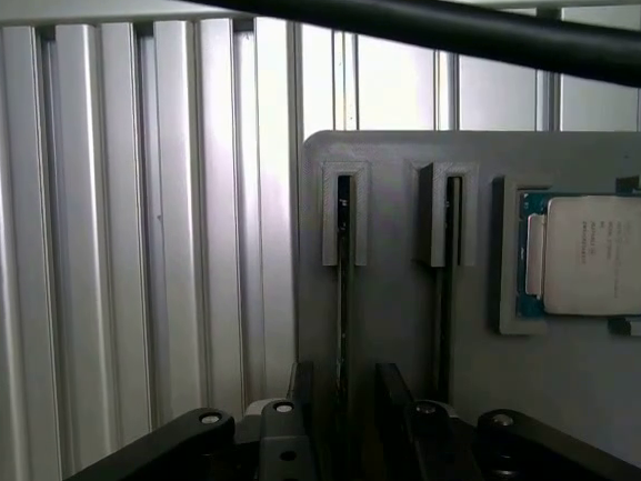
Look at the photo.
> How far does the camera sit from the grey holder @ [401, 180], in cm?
About 16.8 centimeters.
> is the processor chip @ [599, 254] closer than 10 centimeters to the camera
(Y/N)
N
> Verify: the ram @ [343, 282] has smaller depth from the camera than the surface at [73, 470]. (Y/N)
Y
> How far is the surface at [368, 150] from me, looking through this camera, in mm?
Its depth is about 168 millimeters.
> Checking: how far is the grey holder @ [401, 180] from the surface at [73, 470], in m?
Just about 0.183 meters.
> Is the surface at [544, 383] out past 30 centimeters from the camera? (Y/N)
N
